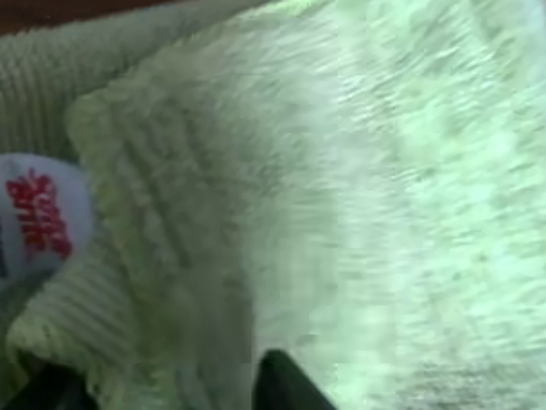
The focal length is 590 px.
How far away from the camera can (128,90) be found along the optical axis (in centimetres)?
9.1

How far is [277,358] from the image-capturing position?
0.297 feet

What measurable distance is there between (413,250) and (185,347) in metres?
0.058

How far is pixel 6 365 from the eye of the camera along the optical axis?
0.259ft

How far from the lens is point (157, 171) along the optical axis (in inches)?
3.68

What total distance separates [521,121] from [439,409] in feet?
0.221

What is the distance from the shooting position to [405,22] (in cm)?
12.7

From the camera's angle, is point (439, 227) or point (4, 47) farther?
point (439, 227)

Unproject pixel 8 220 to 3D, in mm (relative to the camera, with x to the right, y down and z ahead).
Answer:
(-38, 2, 80)

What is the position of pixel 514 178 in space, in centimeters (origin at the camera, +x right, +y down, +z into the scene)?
(5.5, -0.6, 14.6)

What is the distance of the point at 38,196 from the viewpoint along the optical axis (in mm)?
82

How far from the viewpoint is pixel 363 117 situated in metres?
0.122

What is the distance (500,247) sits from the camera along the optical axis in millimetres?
144

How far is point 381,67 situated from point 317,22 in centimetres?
1.8

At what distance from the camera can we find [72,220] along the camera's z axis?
0.086 m

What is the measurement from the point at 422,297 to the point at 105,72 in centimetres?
8.1

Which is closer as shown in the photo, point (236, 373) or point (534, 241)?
point (236, 373)

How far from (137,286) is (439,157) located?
76 millimetres

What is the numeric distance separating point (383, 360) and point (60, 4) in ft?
0.313

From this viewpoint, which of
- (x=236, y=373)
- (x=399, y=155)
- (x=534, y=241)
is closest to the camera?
(x=236, y=373)

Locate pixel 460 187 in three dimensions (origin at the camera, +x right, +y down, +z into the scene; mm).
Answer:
(41, -4, 138)

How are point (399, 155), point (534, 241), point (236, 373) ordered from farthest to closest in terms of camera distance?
point (534, 241) → point (399, 155) → point (236, 373)

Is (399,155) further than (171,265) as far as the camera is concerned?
Yes
